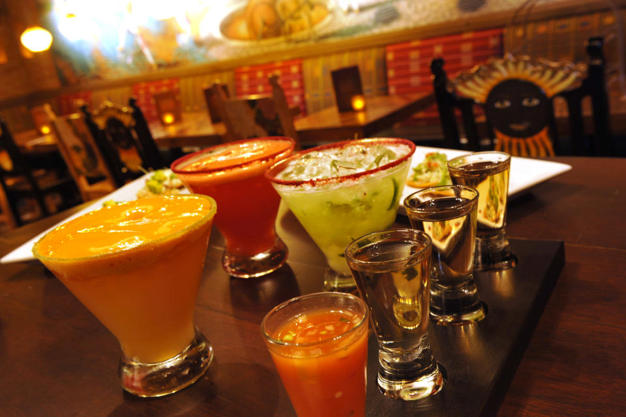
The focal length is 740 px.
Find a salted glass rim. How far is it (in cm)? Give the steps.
Position in the image: (134, 248)
Edge pixels: (34, 254), (216, 209)
Apparent size = √((216 − 34)² + (254 − 209)²) = 187 px
Actual size ≈ 11.3 cm
Depth = focal length × actual size ÷ apparent size = 740 × 11.3 ÷ 187 = 44.7 cm
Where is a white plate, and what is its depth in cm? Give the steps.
Position in the image: (516, 179)
Edge pixels: (409, 171), (570, 168)
Apparent size = √((570 − 409)² + (171 − 168)²) = 161 px
Actual size ≈ 14.6 cm
Depth = focal length × actual size ÷ apparent size = 740 × 14.6 ÷ 161 = 67.1 cm
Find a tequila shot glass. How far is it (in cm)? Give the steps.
Position in the image: (398, 308)
Edge pixels: (386, 230), (413, 399)
Apparent size = √((413 − 386)² + (399 − 230)²) = 171 px
Actual size ≈ 9.6 cm
Depth = focal length × actual size ÷ apparent size = 740 × 9.6 ÷ 171 = 41.5 cm
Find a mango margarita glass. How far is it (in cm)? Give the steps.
Position in the image: (140, 282)
Edge pixels: (115, 206), (177, 388)
Apparent size = √((177 − 115)² + (388 − 206)²) = 192 px
Actual size ≈ 12.0 cm
Depth = focal length × actual size ÷ apparent size = 740 × 12.0 ÷ 192 = 46.2 cm
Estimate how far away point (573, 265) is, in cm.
52.4
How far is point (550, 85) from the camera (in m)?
0.937
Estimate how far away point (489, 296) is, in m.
0.491
